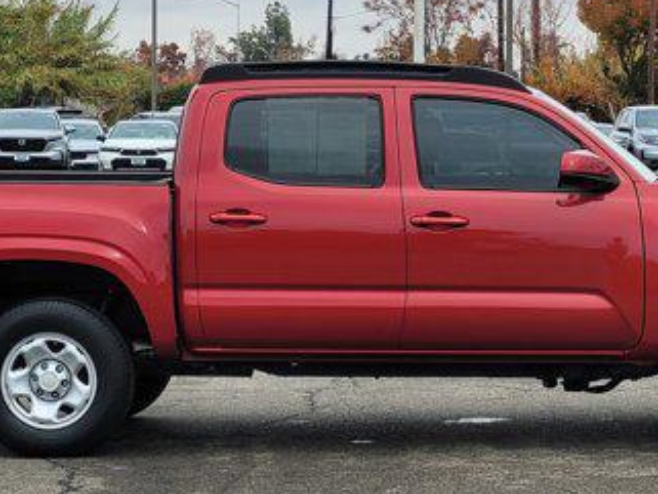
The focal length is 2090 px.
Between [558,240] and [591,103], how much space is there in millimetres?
69910

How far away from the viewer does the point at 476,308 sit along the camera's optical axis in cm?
1002

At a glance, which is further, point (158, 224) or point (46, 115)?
point (46, 115)

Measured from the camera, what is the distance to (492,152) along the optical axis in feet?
33.7

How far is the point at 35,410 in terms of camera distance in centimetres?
1017

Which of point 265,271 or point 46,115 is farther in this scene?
point 46,115

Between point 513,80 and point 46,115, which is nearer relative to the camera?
point 513,80

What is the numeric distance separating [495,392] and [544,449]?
7.68ft

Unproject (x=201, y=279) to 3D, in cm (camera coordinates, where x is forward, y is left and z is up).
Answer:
(1011, 61, -16)

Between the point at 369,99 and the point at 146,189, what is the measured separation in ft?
3.89

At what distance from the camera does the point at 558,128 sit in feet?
33.8

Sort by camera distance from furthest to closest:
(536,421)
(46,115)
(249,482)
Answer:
(46,115), (536,421), (249,482)

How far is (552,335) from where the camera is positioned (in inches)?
395

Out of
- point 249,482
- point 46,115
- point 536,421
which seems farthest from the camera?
point 46,115

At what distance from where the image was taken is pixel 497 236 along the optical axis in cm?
1004

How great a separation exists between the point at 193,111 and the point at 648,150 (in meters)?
37.5

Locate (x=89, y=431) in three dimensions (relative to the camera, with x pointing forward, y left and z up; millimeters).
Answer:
(10119, 1155, -889)

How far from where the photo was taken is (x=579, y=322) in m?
10.0

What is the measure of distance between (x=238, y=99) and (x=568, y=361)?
6.80 ft

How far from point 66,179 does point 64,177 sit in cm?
5

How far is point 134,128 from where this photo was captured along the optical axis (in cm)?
4418

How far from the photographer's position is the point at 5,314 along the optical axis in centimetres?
1027

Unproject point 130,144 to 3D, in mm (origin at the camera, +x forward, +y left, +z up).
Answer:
(42807, 4055, 2092)
